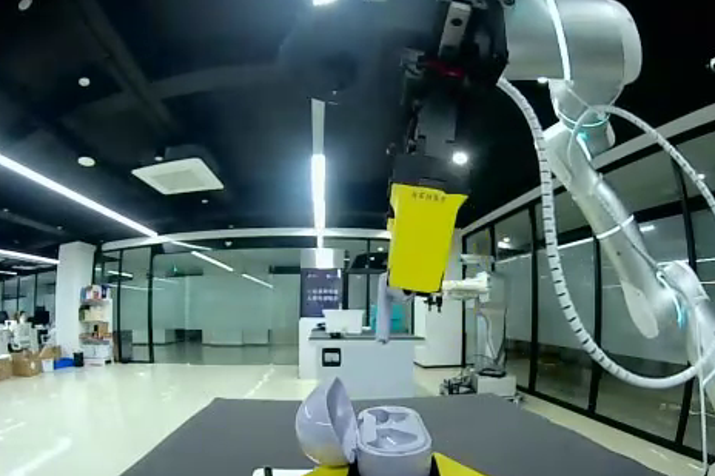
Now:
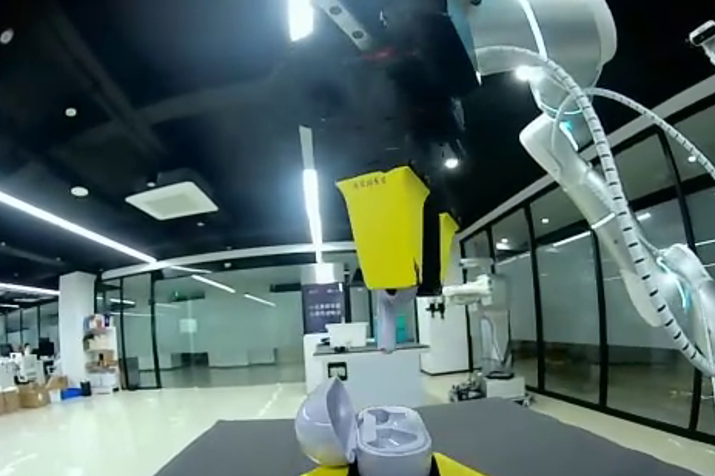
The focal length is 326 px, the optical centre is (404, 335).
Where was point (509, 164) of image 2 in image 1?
[519, 163]
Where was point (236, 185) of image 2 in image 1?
[244, 165]
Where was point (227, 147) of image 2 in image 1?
[238, 126]
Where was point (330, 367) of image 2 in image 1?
[324, 352]
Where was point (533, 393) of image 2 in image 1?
[524, 393]
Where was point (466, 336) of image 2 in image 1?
[460, 331]
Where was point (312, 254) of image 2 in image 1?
[313, 239]
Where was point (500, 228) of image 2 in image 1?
[502, 227]
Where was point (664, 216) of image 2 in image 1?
[668, 230]
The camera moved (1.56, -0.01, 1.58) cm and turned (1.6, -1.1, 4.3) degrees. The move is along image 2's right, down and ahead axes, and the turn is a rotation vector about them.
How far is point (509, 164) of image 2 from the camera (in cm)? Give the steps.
In image 1: (519, 163)
Lens distortion: too large to triangulate
Depth by eye ≈ 291.7 cm
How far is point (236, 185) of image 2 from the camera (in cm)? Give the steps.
In image 1: (244, 165)
Lens distortion: too large to triangulate
Depth by eye ≈ 285.7 cm
